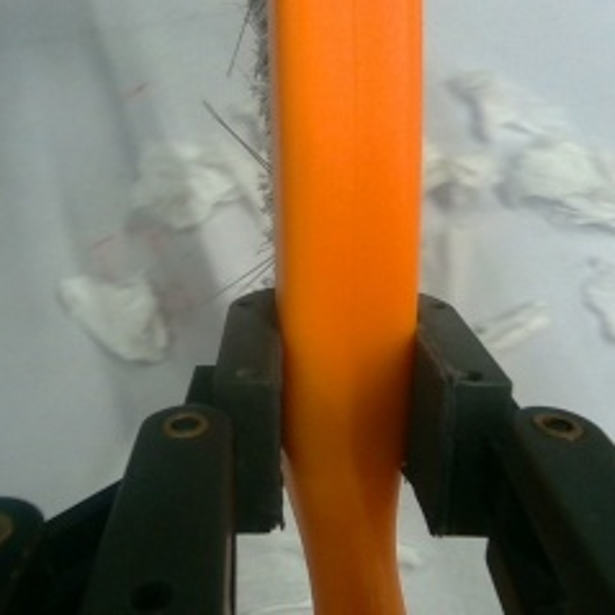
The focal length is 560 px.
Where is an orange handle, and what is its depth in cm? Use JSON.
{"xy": [343, 42], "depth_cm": 7.8}
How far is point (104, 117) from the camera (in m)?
0.248
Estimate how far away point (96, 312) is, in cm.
21.0
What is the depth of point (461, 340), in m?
0.087
